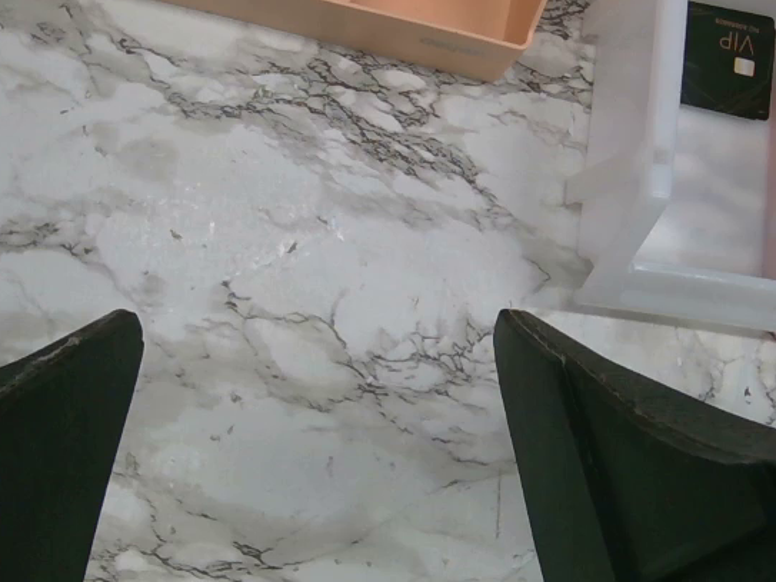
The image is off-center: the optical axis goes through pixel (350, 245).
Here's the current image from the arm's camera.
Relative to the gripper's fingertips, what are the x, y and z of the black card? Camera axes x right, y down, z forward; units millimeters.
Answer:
(207, -119, 174)
